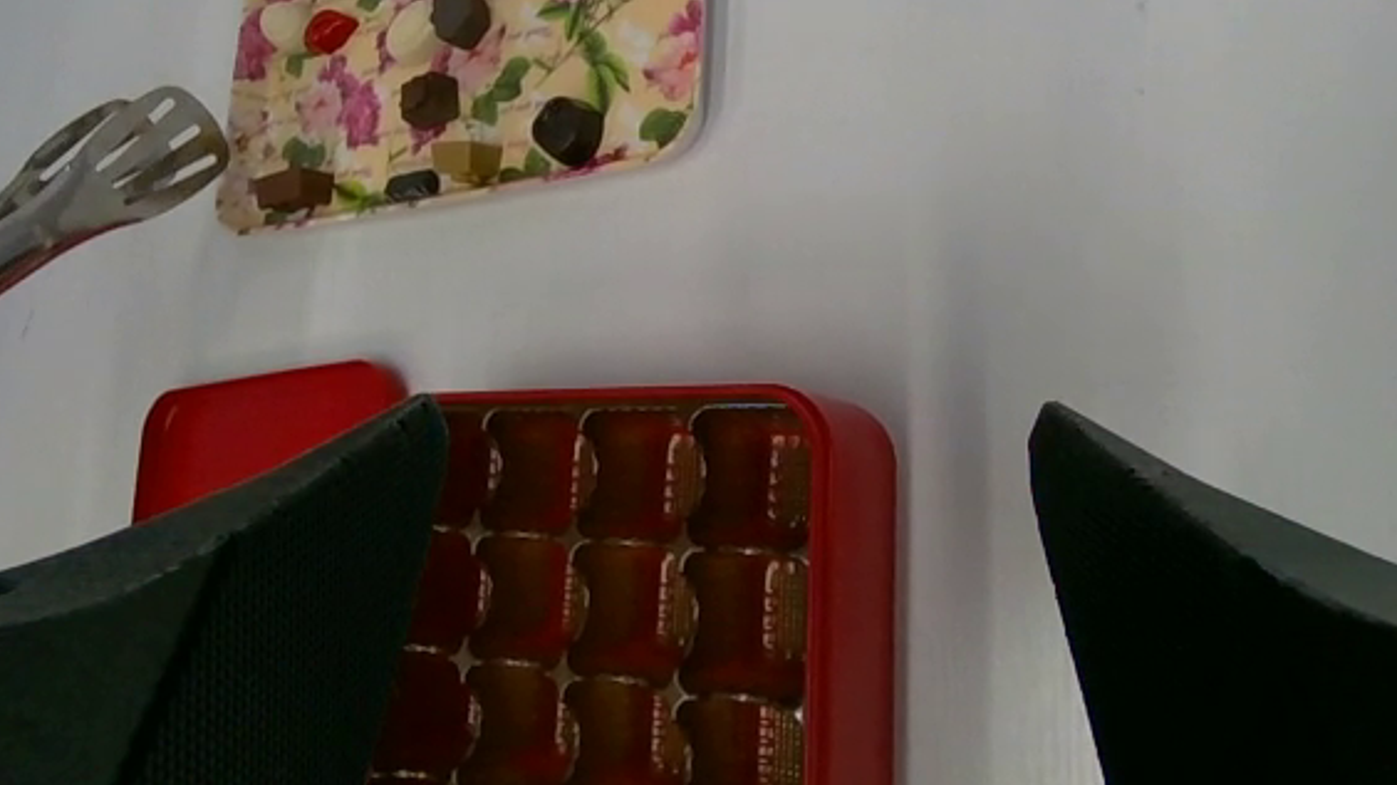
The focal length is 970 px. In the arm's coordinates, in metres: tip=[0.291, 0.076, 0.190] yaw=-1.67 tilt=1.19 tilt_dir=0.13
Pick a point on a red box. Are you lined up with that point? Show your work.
Red box: pixel (828, 459)
Going straight down, the gripper lands at: (1021, 496)
Error right in the image ~ -0.041 m
Error up in the image ~ 0.009 m
Image right, in the arm's axes = (cos(yaw), sin(yaw)) = (cos(-1.67), sin(-1.67)) = (-0.099, -0.995)
Image up, in the arm's axes = (-sin(yaw), cos(yaw)) = (0.995, -0.099)
Move = error right * image right + error up * image up = -0.041 * (-0.099, -0.995) + 0.009 * (0.995, -0.099) = (0.013, 0.040) m
Target = tip + move = (0.291, 0.076) + (0.013, 0.040) = (0.304, 0.116) m
Length of the move = sqrt(0.013**2 + 0.040**2) = 0.042 m
Lined up (within 0.02 m)? 0.042 >= 0.02, so no
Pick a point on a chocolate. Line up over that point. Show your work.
Chocolate: pixel (568, 130)
Going straight down, the gripper lands at: (1021, 496)
Error right in the image ~ -0.168 m
Error up in the image ~ 0.150 m
Image right, in the arm's axes = (cos(yaw), sin(yaw)) = (cos(-1.67), sin(-1.67)) = (-0.099, -0.995)
Image up, in the arm's axes = (-sin(yaw), cos(yaw)) = (0.995, -0.099)
Move = error right * image right + error up * image up = -0.168 * (-0.099, -0.995) + 0.150 * (0.995, -0.099) = (0.166, 0.152) m
Target = tip + move = (0.291, 0.076) + (0.166, 0.152) = (0.457, 0.228) m
Length of the move = sqrt(0.166**2 + 0.152**2) = 0.225 m
Lined up before moving (within 0.02 m)? 0.225 >= 0.02, so no
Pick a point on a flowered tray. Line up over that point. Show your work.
Flowered tray: pixel (595, 6)
Going straight down, the gripper lands at: (1021, 496)
Error right in the image ~ -0.165 m
Error up in the image ~ 0.212 m
Image right, in the arm's axes = (cos(yaw), sin(yaw)) = (cos(-1.67), sin(-1.67)) = (-0.099, -0.995)
Image up, in the arm's axes = (-sin(yaw), cos(yaw)) = (0.995, -0.099)
Move = error right * image right + error up * image up = -0.165 * (-0.099, -0.995) + 0.212 * (0.995, -0.099) = (0.227, 0.143) m
Target = tip + move = (0.291, 0.076) + (0.227, 0.143) = (0.518, 0.219) m
Length of the move = sqrt(0.227**2 + 0.143**2) = 0.268 m
Lined up before moving (within 0.02 m)? 0.268 >= 0.02, so no
